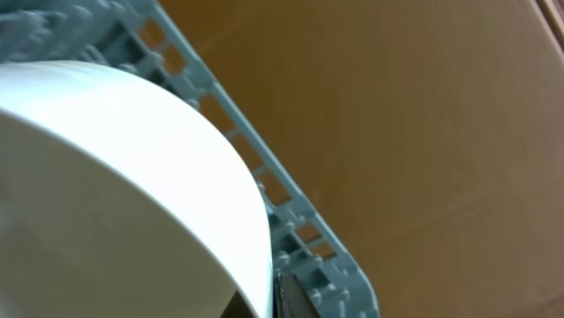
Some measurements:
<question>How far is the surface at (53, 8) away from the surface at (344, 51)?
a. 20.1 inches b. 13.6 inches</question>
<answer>b.</answer>
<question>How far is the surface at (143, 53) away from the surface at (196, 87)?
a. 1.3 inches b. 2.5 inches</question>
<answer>b.</answer>
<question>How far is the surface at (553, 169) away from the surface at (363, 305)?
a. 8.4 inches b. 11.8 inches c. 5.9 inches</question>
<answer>b.</answer>
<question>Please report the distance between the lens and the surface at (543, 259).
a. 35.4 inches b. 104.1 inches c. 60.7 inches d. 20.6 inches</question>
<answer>d.</answer>
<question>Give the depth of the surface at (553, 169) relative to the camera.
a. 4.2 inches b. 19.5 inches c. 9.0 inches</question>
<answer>b.</answer>
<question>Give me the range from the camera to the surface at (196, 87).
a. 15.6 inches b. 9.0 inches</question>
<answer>a.</answer>
